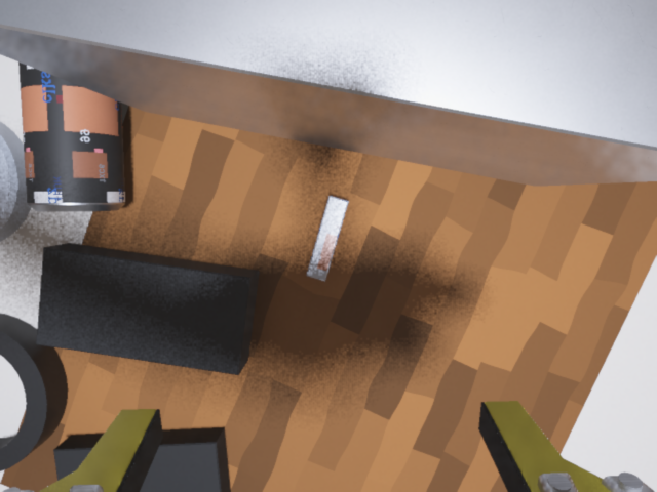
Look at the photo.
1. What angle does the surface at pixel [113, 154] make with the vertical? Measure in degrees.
11°
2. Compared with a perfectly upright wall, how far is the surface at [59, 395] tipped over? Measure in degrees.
0°
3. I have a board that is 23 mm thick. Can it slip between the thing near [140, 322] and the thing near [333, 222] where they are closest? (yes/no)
yes
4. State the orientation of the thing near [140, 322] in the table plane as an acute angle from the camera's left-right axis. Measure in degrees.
8°
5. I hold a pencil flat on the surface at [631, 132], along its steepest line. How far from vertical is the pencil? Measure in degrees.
90°
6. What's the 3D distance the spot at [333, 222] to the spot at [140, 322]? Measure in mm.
132 mm
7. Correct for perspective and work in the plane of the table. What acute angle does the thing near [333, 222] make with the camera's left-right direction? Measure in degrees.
74°
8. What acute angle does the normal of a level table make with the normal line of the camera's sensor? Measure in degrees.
7°
